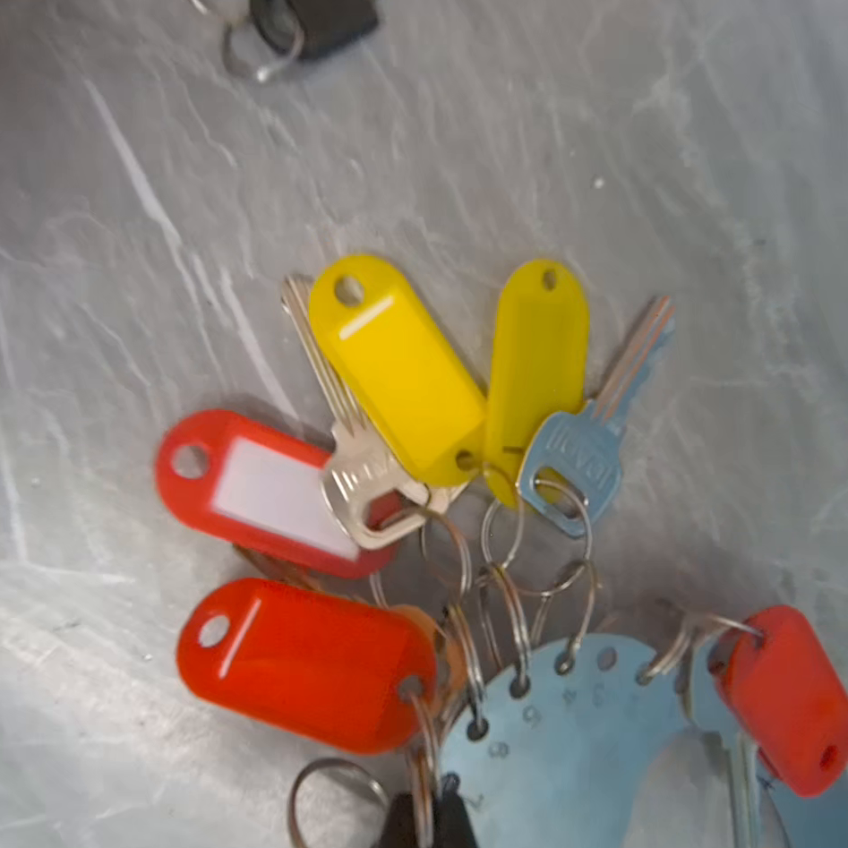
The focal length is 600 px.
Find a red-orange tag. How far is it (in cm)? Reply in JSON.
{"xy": [288, 655], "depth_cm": 10.5}
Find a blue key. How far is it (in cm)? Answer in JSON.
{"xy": [575, 445], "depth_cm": 12.8}
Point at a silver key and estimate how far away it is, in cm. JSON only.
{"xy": [360, 475], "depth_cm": 12.3}
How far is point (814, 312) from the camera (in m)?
0.139
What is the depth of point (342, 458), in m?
0.123
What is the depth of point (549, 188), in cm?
12.9
